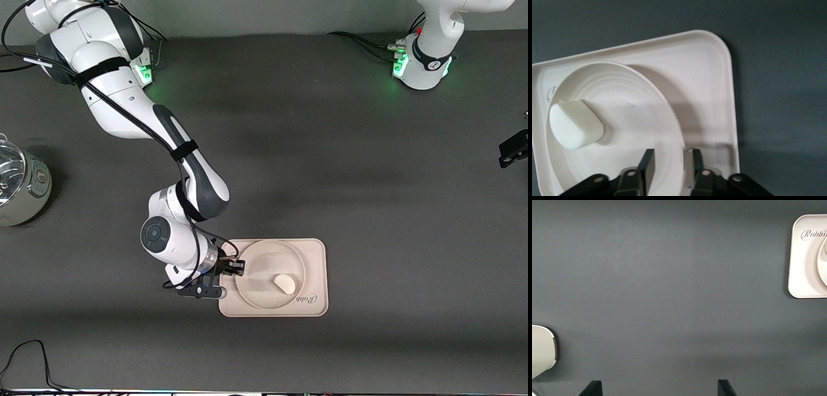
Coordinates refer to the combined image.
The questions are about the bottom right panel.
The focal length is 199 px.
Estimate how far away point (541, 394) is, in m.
0.615
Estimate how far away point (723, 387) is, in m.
0.135
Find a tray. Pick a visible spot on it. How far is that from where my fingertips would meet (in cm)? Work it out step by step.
Where the fingertips would meet: pixel (660, 392), depth ≈ 16.4 cm
Tray: pixel (801, 270), depth ≈ 54.9 cm
Forward = object depth − fingertip depth = 54.9 − 16.4 = 38.5 cm
Right of the fingertips ≈ 37.0 cm
Down from the fingertips ≈ -19.6 cm
Total distance = √(forward² + right² + down²) = √(38.5² + 37.0² + (-19.6)²) = 56.9 cm
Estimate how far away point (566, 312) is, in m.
0.572
